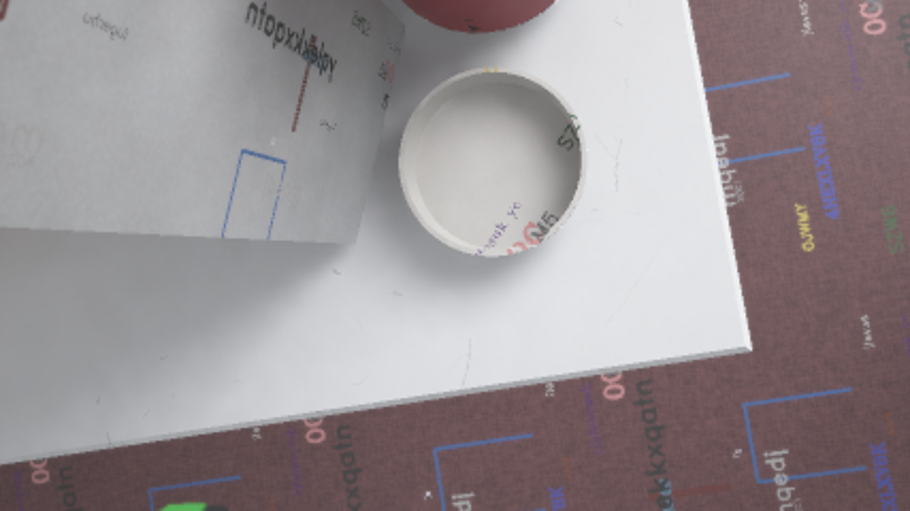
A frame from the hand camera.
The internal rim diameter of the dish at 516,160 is 0.05 m.
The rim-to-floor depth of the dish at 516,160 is 0.01 m.
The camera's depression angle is 78 degrees.
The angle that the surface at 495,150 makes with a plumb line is 90 degrees.
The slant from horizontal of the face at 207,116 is 90 degrees.
